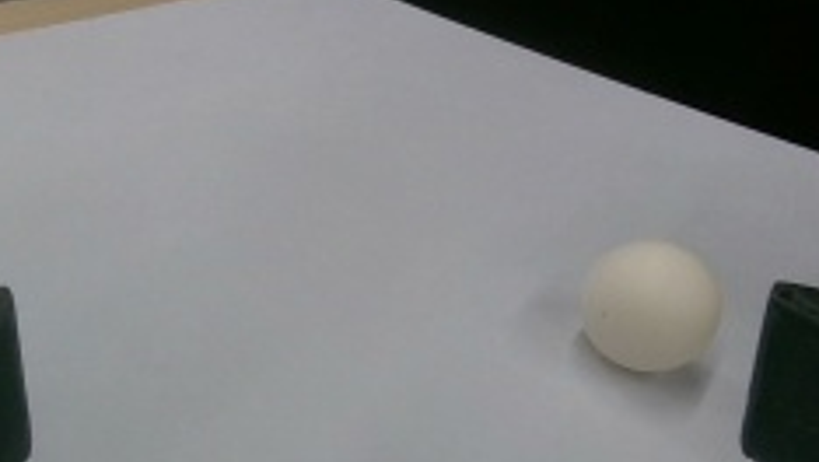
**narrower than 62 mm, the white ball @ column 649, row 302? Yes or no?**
yes

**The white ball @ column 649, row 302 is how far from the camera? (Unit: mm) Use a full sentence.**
From the viewpoint of this photo, the white ball @ column 649, row 302 is 216 mm away.

